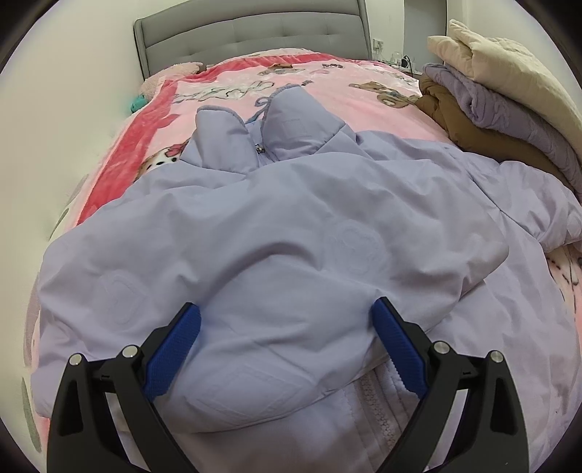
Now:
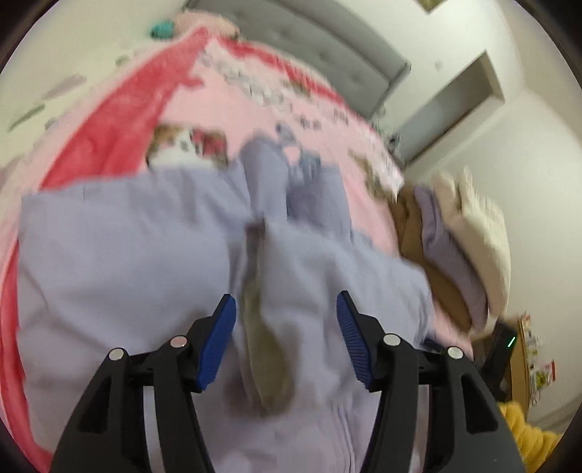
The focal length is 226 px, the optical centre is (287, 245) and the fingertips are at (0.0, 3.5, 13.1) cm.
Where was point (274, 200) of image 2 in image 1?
[223, 149]
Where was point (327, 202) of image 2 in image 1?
[288, 114]
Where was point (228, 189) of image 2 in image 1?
[184, 164]
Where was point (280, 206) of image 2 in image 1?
[233, 150]
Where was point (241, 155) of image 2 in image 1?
[193, 135]
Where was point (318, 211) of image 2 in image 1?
[284, 128]
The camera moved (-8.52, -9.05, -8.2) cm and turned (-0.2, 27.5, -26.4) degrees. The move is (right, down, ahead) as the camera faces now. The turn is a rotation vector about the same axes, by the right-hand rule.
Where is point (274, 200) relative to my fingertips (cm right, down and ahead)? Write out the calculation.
In image 1: (223, 149)
Lens distortion: too large to triangulate
Depth ≈ 24.6 cm
Right of the camera = (x - centre x) * depth / focal length = (274 - 287) * 24.6 / 226 = -1.4 cm
Down from the camera = (y - centre y) * depth / focal length = (200 - 245) * 24.6 / 226 = -4.9 cm
Offset = (right, down, depth) - fingertips = (-1.4, -4.9, 24.6) - (0.0, 3.5, 13.1) = (-1.4, -8.4, 11.5) cm
If I closed now, would that point be between the fingertips? no
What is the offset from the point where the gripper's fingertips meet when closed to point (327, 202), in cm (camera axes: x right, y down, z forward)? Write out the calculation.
In image 1: (288, 114)
Lens distortion: too large to triangulate
Depth ≈ 28.7 cm
Right of the camera = (x - centre x) * depth / focal length = (327 - 287) * 28.7 / 226 = 5.1 cm
Down from the camera = (y - centre y) * depth / focal length = (202 - 245) * 28.7 / 226 = -5.5 cm
Offset = (right, down, depth) - fingertips = (5.1, -5.5, 28.7) - (0.0, 3.5, 13.1) = (5.1, -9.0, 15.6) cm
If I closed now, would that point be between the fingertips? no
